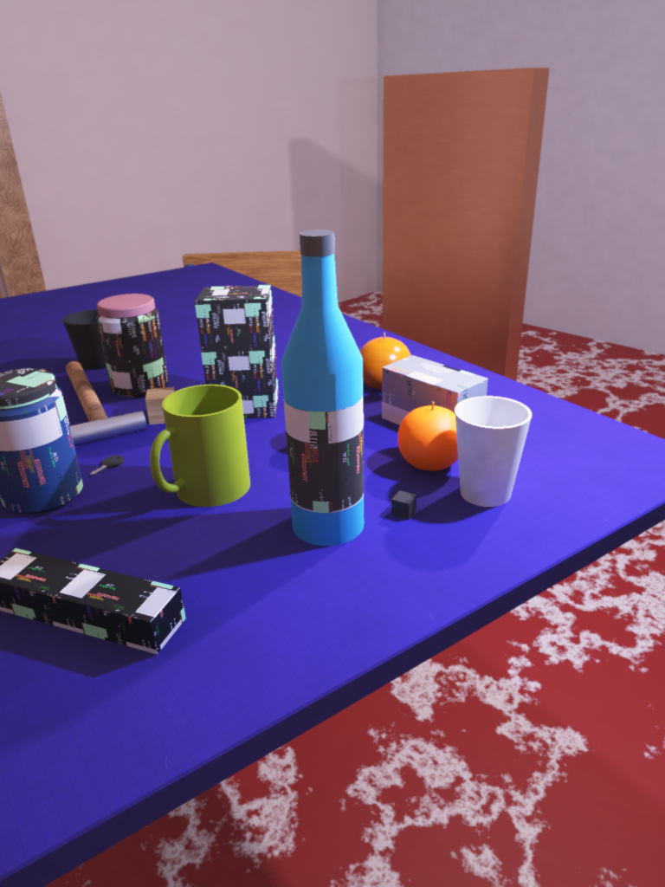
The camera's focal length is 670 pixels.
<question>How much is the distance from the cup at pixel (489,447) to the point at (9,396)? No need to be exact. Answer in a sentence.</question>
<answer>The direct distance between the cup at pixel (489,447) and the point at (9,396) works out to 0.49 metres.</answer>
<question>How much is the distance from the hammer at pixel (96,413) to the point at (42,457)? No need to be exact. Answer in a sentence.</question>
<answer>The direct distance between the hammer at pixel (96,413) and the point at (42,457) works out to 0.21 metres.</answer>
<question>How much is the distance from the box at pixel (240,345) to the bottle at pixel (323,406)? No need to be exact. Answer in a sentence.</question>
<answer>The direct distance between the box at pixel (240,345) and the bottle at pixel (323,406) works out to 0.33 metres.</answer>
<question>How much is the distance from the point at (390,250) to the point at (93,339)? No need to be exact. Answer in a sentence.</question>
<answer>The direct distance between the point at (390,250) and the point at (93,339) works out to 1.75 metres.</answer>
